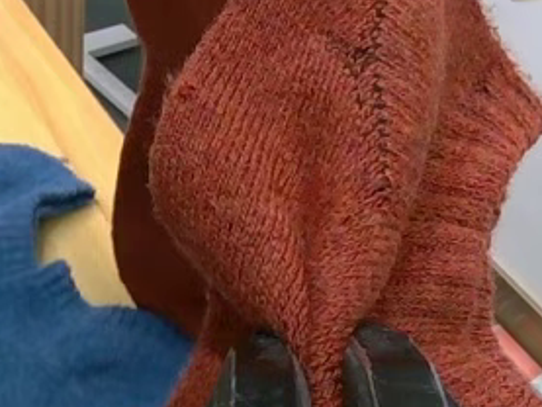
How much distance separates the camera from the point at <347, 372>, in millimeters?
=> Around 89mm.
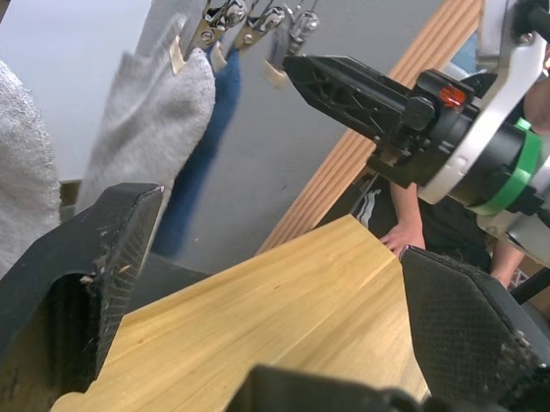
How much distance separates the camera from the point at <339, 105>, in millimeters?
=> Around 183mm.
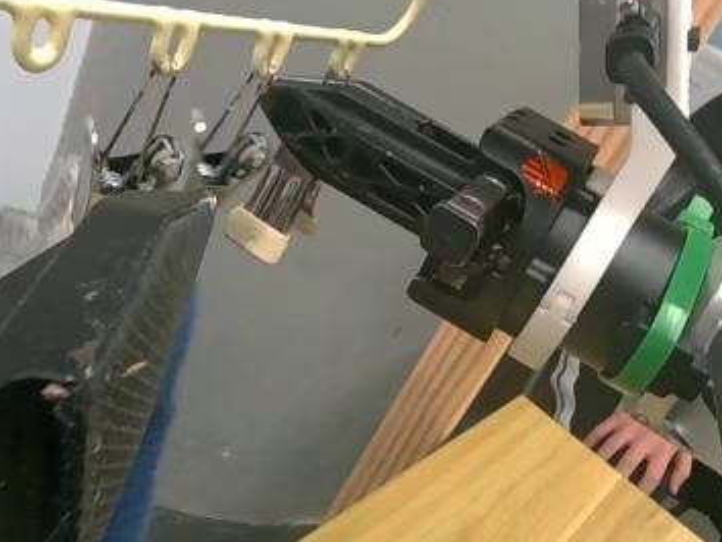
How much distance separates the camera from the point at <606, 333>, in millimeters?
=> Around 196mm.
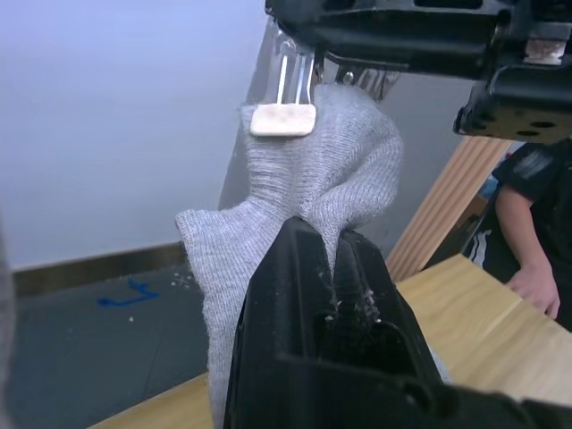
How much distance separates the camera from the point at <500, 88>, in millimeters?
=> Around 93mm.
